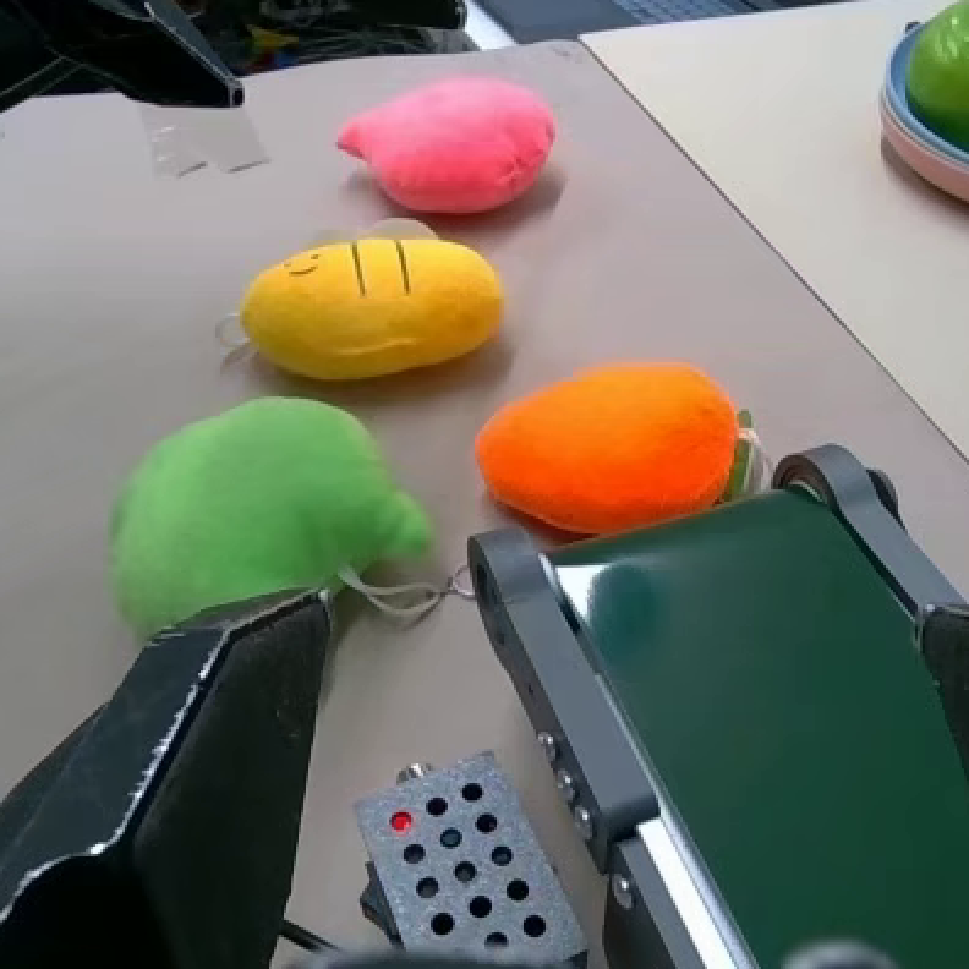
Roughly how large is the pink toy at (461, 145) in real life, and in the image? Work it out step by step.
True size ~ 9.7 cm
Edges: (376, 183), (549, 107)
Apparent size = sqrt((549 - 376)**2 + (183 - 107)**2) = 189 px
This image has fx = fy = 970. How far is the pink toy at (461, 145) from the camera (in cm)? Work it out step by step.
Distance from the camera = focal length * true size / apparent size = 970 * 9.7 / 189 = 49.8 cm
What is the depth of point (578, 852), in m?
0.260
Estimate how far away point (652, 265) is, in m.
0.460
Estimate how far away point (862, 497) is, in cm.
26.7
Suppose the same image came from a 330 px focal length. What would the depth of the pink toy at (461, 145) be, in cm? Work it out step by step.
Distance from the camera = focal length * true size / apparent size = 330 * 9.7 / 189 = 16.9 cm
